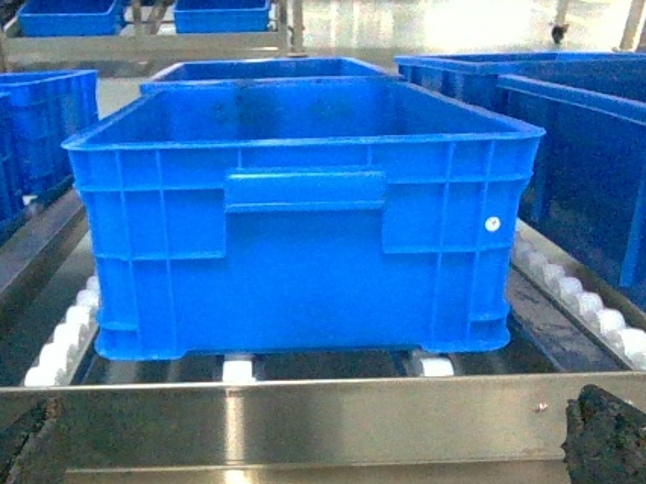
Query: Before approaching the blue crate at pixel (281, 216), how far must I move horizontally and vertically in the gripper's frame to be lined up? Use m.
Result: right 0.005 / down 0.095
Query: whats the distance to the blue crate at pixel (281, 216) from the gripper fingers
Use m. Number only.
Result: 0.312
